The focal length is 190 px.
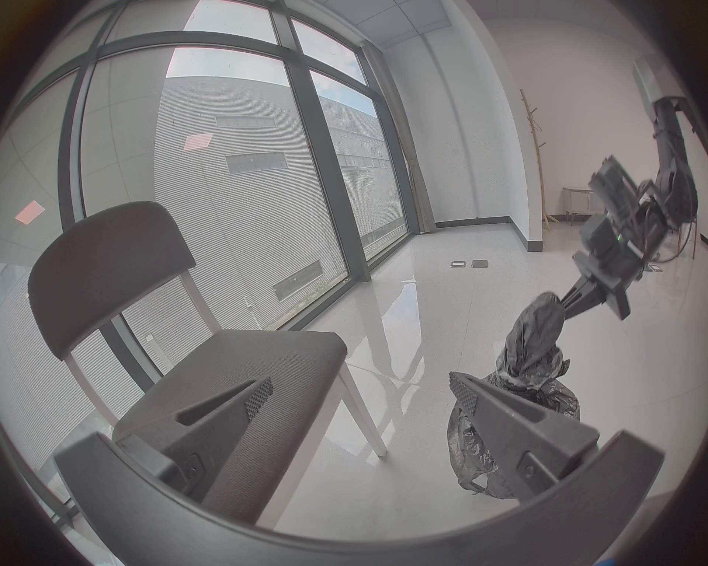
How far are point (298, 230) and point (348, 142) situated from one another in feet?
3.69

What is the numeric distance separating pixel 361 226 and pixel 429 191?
4.995ft

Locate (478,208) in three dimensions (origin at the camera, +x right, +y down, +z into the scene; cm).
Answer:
(172.8, -104.0, 226.6)

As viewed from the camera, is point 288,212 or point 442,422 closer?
point 442,422

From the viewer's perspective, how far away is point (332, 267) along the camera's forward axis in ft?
4.84

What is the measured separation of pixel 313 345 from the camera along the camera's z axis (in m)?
0.27

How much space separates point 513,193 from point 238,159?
249.5cm

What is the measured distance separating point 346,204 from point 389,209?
102.6cm

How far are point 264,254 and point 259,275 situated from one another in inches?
4.71

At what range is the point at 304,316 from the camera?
3.814 ft

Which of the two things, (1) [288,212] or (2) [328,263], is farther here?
(2) [328,263]

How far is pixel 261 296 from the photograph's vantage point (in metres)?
1.01

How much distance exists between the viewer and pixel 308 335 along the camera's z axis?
295mm

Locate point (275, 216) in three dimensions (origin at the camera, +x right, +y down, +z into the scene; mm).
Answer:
(-475, -407, 1077)

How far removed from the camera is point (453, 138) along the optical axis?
6.519 ft

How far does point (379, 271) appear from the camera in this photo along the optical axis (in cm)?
171.8

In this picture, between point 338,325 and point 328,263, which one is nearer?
point 338,325

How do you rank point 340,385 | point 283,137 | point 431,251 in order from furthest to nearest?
1. point 431,251
2. point 283,137
3. point 340,385

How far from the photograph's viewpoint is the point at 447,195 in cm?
241.3

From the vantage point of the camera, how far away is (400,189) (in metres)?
2.46

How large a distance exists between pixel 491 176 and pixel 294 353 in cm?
296.1

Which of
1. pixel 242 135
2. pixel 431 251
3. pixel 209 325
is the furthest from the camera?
pixel 431 251

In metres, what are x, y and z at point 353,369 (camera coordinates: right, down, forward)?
(-0.003, 0.365, 0.763)
